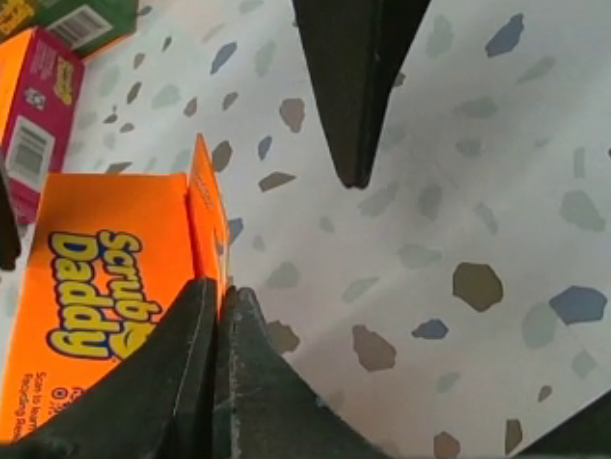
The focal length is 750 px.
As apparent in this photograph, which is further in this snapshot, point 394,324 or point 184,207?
point 394,324

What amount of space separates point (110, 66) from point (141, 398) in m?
0.361

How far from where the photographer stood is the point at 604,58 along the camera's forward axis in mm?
253

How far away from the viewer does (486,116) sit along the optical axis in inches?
10.57

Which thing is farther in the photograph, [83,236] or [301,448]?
[83,236]

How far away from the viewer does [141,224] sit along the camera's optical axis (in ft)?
0.634

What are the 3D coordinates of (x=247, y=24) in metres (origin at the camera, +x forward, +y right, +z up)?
(0.367, -0.029, 0.102)

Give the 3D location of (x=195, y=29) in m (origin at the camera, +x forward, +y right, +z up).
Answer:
(0.390, -0.058, 0.106)

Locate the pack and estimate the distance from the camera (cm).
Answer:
(105, 294), 16.8 cm

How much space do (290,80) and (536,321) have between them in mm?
159

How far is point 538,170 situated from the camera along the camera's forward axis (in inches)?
9.80

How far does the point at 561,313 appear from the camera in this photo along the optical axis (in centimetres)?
22.6

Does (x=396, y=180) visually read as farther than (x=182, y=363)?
Yes

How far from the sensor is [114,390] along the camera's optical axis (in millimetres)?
94

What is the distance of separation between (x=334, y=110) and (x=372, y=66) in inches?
0.92

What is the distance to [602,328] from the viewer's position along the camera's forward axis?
0.715 feet

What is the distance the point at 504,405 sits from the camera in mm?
224

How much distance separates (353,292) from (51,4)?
9.86 inches
